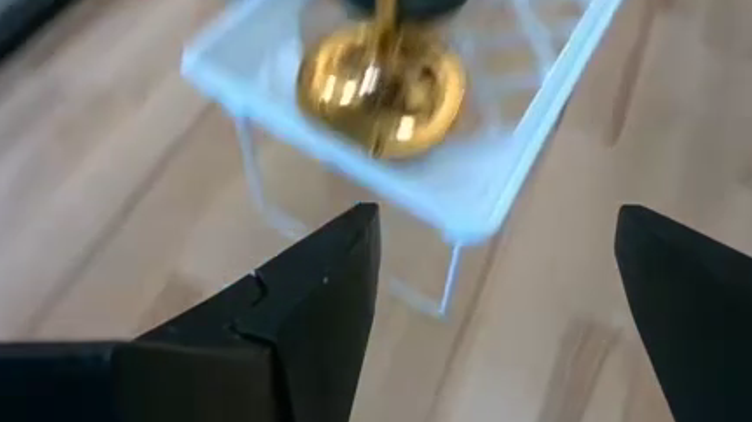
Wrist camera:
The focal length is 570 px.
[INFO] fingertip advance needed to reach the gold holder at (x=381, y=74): 11.5 cm.
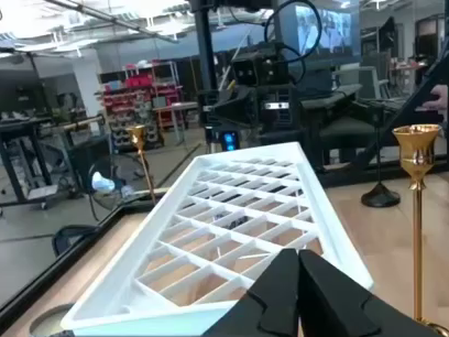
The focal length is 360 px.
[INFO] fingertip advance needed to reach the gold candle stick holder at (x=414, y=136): 15.3 cm.
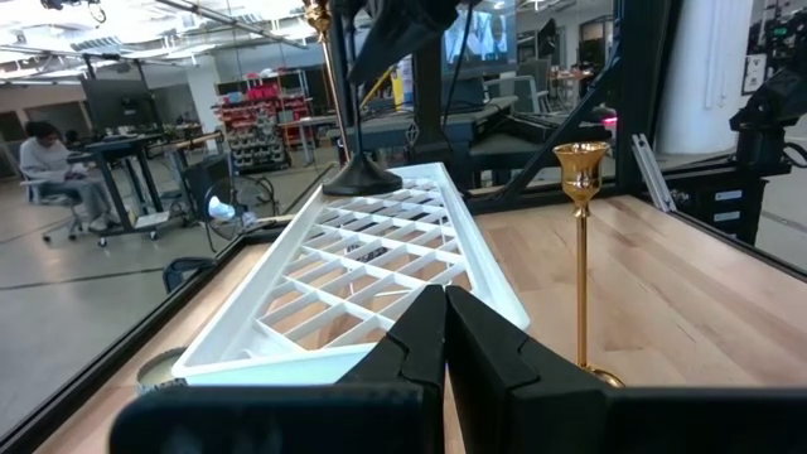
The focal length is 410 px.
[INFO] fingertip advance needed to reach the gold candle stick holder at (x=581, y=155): 14.9 cm.
